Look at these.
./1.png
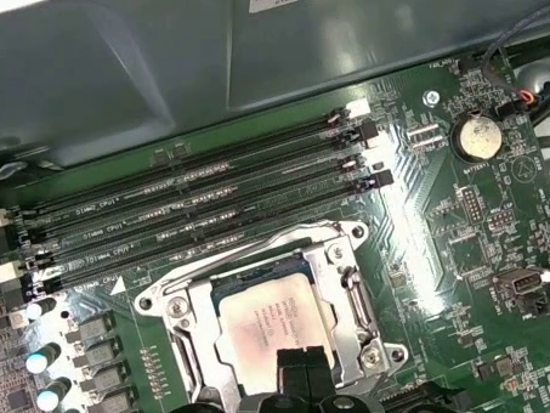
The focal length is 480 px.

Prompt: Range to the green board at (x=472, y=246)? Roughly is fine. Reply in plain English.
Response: Somewhere near 22 centimetres.

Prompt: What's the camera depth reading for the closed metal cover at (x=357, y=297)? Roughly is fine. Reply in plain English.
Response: About 21 centimetres.

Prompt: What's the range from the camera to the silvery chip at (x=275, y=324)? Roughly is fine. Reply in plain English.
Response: The depth is 20 centimetres.

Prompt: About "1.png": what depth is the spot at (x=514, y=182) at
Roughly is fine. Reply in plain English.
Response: Maybe 22 centimetres.

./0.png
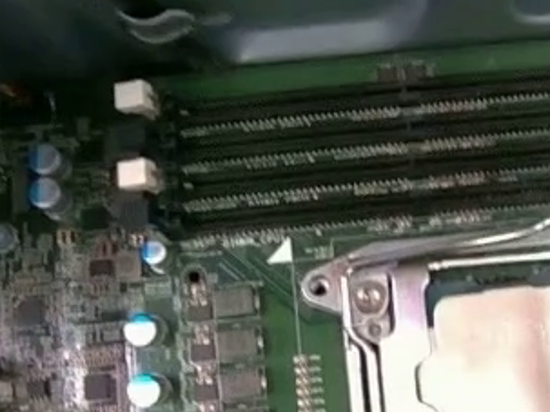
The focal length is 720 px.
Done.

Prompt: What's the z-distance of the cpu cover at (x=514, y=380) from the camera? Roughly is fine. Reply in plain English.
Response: Roughly 17 centimetres from the viewpoint.

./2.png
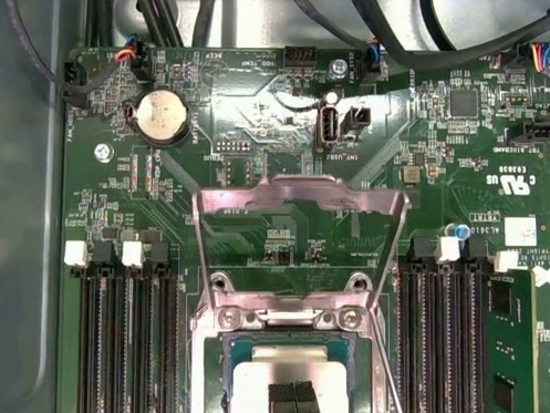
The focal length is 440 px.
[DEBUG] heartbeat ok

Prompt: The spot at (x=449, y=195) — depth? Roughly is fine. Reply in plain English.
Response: Its depth is about 18 centimetres.

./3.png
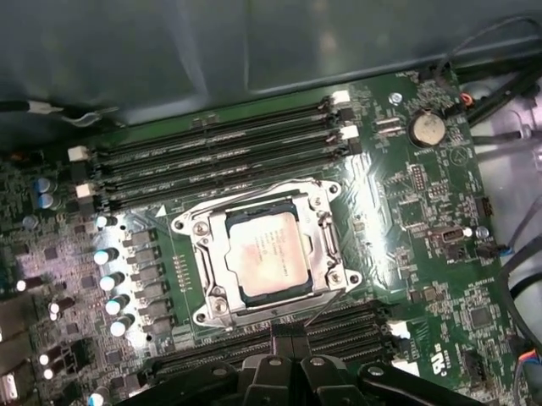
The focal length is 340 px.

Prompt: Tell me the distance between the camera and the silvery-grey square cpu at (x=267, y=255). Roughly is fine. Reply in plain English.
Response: I'd say 19 centimetres.

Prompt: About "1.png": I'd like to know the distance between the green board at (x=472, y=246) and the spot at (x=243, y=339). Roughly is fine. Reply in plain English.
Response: Roughly 11 centimetres.

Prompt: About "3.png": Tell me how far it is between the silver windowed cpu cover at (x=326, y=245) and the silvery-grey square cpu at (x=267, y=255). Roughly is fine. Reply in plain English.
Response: I'd say 4 centimetres.

